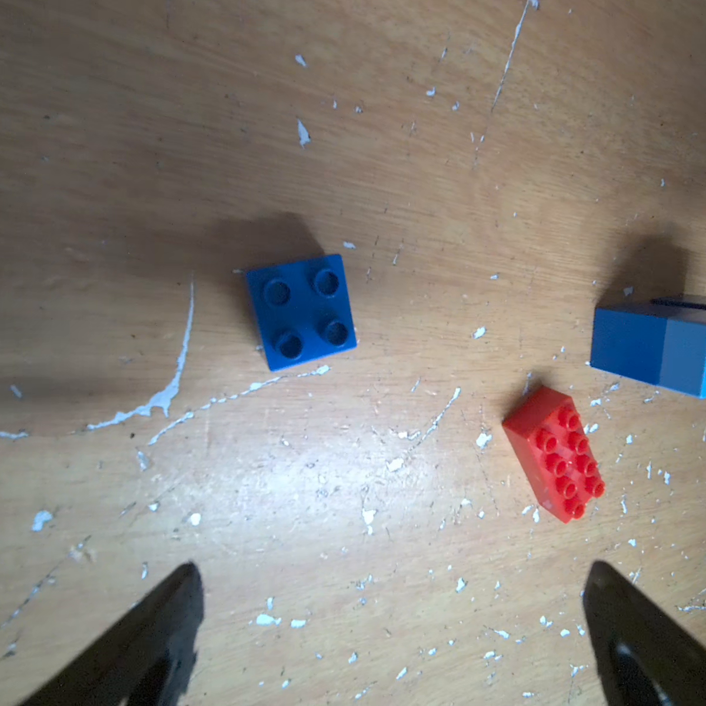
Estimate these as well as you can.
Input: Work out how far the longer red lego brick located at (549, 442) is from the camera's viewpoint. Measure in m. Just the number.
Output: 0.199
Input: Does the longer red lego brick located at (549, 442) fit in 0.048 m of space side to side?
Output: yep
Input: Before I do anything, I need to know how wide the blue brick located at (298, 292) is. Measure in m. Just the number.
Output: 0.032
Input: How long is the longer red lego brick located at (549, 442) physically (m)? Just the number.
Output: 0.068
